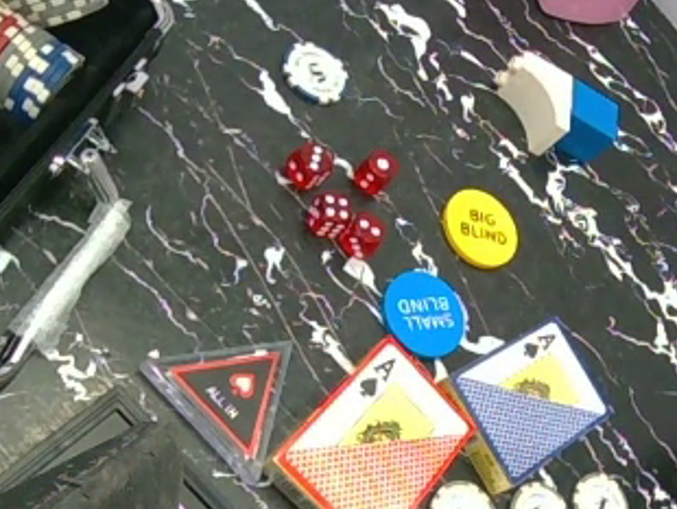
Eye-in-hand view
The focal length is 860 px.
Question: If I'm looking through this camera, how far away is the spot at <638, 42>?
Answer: Roughly 681 mm

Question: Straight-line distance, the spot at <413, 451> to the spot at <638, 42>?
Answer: Roughly 436 mm

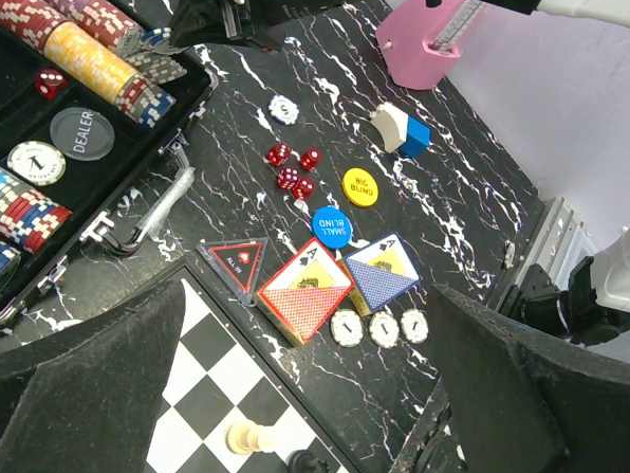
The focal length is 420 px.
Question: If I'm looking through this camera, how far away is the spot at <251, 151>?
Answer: Roughly 453 mm

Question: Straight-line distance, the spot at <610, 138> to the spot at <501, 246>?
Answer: Roughly 254 mm

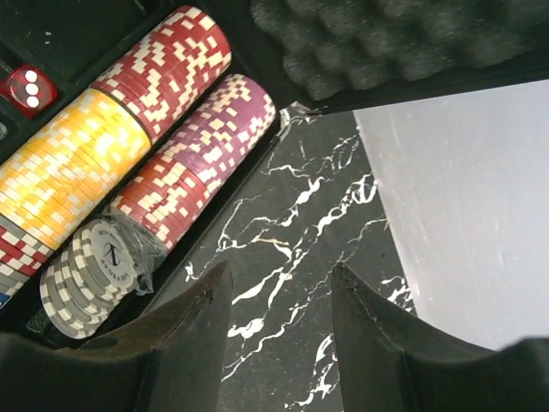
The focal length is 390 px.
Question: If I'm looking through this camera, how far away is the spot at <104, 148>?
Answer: Roughly 177 mm

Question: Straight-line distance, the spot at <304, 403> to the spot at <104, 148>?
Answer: Roughly 278 mm

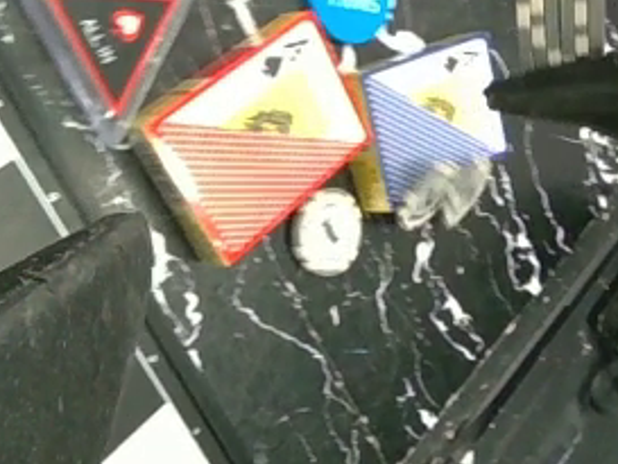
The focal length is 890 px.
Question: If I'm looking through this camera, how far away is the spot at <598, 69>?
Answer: Roughly 209 mm

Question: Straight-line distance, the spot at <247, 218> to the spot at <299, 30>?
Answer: Roughly 80 mm

